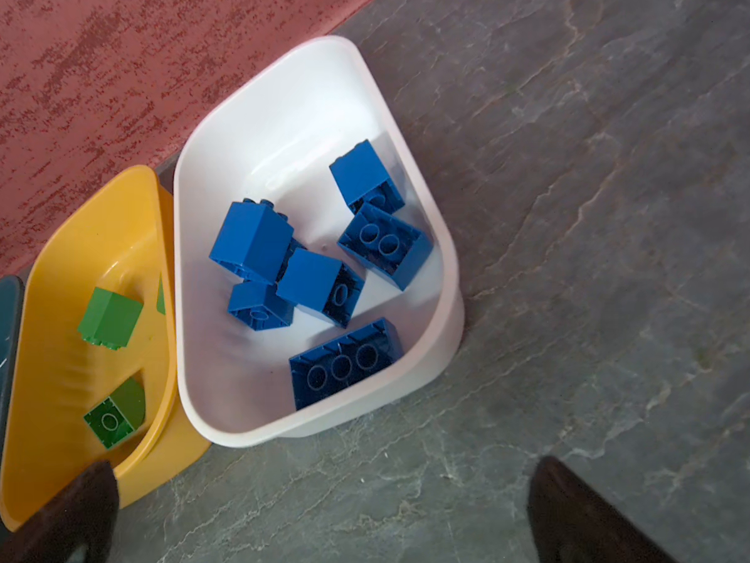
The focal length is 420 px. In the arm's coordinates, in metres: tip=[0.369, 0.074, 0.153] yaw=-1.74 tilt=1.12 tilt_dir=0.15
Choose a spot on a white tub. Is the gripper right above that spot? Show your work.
White tub: at (289, 128)
Going straight down, the gripper lands at: (480, 507)
Error right in the image ≈ -0.096 m
Error up in the image ≈ 0.261 m
Image right, in the arm's axes = (cos(yaw), sin(yaw)) = (cos(-1.74), sin(-1.74)) = (-0.168, -0.986)
Image up, in the arm's axes = (-sin(yaw), cos(yaw)) = (0.986, -0.168)
Move = error right · image right + error up · image up = -0.096 · (-0.168, -0.986) + 0.261 · (0.986, -0.168) = (0.273, 0.051) m
Target = tip + move = (0.369, 0.074) + (0.273, 0.051) = (0.642, 0.125) m
Length of the move = √(0.273² + 0.051²) = 0.278 m
Lined up (within 0.02 m)? 0.278 ≥ 0.02, so no
